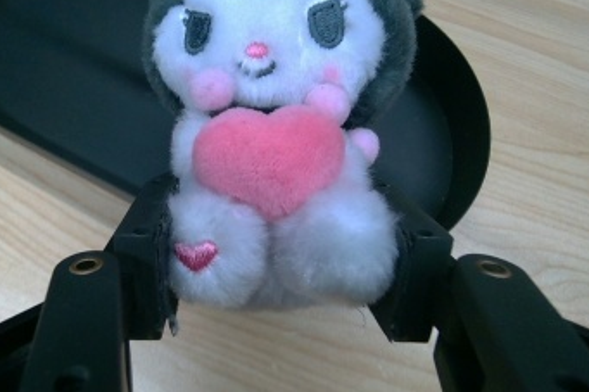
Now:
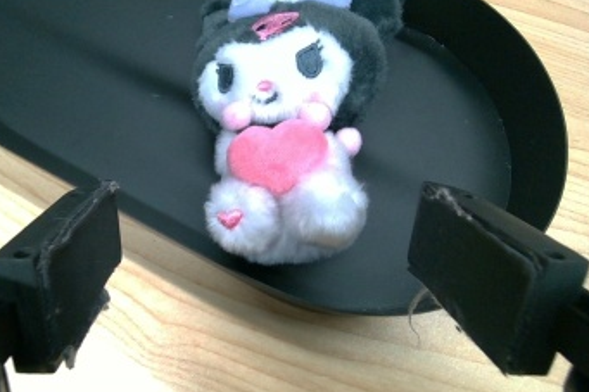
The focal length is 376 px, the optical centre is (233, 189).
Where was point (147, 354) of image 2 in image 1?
hidden
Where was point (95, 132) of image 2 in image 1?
[95, 125]
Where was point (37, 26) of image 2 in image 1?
[41, 32]
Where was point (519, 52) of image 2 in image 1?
[456, 61]
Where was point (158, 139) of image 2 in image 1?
[150, 132]
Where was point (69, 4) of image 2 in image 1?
[71, 12]
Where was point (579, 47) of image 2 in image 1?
[512, 58]
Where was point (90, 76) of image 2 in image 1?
[90, 77]
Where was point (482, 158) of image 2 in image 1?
[429, 150]
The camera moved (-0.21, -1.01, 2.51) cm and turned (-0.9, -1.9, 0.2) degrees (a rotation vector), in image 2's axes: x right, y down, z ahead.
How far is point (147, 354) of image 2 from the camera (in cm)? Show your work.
Same point in image 1: hidden, so can't triangulate
Estimated depth ≈ 14.6 cm
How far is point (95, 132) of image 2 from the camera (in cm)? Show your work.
Same point in image 1: (95, 125)
Lens distortion: small
Corrected for the turn = (95, 125) rotated by (0.9, 1.9, -0.2) degrees = (108, 120)
Parallax in x = 108 − 95 = 13 px
Pixels from centre = 108 − 233 = -125 px
Depth = (focal length × move right − pixels from centre × move ahead) ÷ parallax = (376 × (-0.21) − (-125) × 2.51) ÷ 13 = (-78.96 − (-313.75)) ÷ 13 = 234.79 ÷ 13 = 18.1 cm
